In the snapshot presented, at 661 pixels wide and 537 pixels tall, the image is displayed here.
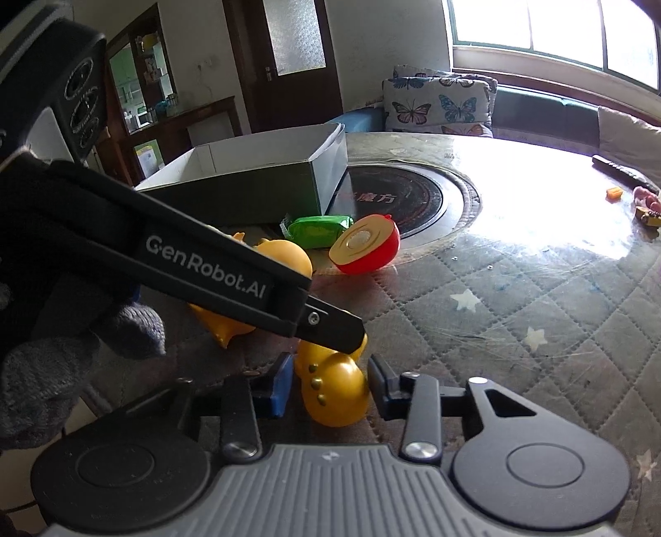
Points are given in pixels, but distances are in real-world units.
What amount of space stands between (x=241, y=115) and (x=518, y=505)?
2755 mm

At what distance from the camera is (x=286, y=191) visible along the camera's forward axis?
0.29 meters

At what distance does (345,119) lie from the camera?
132.8 cm

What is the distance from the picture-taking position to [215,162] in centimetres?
47.4

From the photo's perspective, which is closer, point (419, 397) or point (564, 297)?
point (419, 397)

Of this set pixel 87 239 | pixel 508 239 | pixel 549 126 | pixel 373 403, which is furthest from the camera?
pixel 549 126

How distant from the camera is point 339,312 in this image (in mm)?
130

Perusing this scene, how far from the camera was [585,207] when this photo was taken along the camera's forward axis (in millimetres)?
268

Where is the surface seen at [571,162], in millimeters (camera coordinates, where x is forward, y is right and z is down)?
(390, 431, -219)

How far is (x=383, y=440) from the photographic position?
13.3 cm

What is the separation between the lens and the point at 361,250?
8.49 inches

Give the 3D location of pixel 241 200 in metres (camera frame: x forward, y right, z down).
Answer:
(0.304, -0.091, -0.088)

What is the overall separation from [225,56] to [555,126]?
242.2 centimetres

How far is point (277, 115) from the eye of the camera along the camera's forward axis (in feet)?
7.51

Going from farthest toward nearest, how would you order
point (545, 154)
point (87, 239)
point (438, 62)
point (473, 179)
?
1. point (438, 62)
2. point (545, 154)
3. point (473, 179)
4. point (87, 239)

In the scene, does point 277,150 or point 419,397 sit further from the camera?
point 277,150

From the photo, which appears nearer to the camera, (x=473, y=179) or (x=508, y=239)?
(x=508, y=239)

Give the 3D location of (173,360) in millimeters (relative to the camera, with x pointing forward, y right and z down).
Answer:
(194, -110, 54)

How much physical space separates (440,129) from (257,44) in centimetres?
178.4

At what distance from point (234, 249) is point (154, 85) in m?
3.67

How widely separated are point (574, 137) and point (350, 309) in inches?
73.78

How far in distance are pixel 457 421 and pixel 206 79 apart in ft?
9.55

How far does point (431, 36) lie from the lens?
1.33 meters
